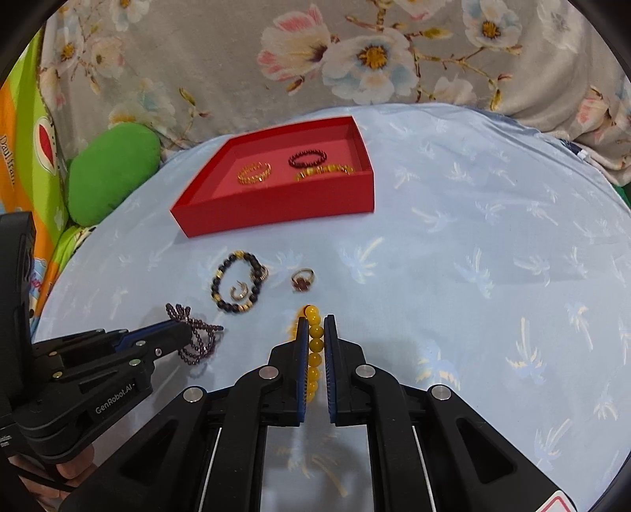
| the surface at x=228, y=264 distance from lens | 24.0 centimetres |
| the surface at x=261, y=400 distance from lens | 6.6 centimetres |
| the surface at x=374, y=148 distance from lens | 36.3 centimetres |
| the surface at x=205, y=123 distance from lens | 54.4 centimetres |
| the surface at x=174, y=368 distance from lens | 17.6 centimetres |
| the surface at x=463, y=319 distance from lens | 15.9 centimetres |
